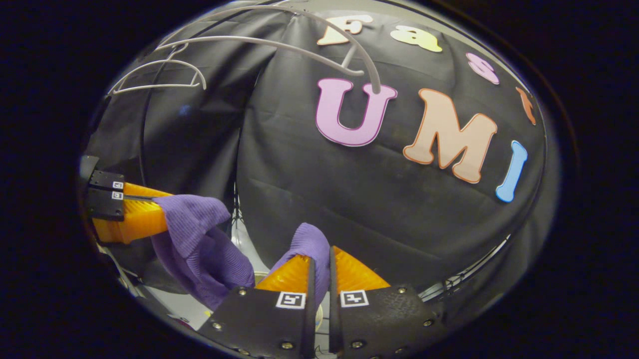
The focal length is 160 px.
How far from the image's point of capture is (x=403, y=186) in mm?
484

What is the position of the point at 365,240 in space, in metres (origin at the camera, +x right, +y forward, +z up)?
(0.185, 0.603, -0.266)

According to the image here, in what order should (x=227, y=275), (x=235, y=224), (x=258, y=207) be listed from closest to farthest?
(x=227, y=275)
(x=258, y=207)
(x=235, y=224)

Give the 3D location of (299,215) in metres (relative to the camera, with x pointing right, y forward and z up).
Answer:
(-0.091, 0.669, -0.155)

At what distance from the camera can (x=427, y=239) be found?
0.50 m

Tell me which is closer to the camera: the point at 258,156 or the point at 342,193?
the point at 342,193

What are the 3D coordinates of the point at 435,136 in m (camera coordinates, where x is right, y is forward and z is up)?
(0.359, 0.384, 0.167)

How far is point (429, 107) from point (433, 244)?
1.946 ft

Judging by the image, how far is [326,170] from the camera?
1.850 feet

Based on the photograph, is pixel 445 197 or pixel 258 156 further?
pixel 258 156

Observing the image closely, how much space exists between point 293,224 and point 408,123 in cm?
65.0

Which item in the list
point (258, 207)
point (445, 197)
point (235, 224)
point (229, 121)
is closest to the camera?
point (445, 197)

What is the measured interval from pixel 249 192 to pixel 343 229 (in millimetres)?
474

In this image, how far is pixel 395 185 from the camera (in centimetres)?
49.4

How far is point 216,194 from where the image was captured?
0.61 metres

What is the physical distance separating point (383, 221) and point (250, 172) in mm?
606

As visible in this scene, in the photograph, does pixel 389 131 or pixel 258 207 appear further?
pixel 258 207

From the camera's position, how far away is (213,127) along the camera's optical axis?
49.1 centimetres

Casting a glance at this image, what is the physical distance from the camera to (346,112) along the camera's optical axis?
1.589 ft

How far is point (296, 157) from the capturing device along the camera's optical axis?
1.926ft

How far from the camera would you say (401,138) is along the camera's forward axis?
1.428ft

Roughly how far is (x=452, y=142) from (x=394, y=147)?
8.36 inches

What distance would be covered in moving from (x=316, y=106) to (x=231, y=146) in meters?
0.41
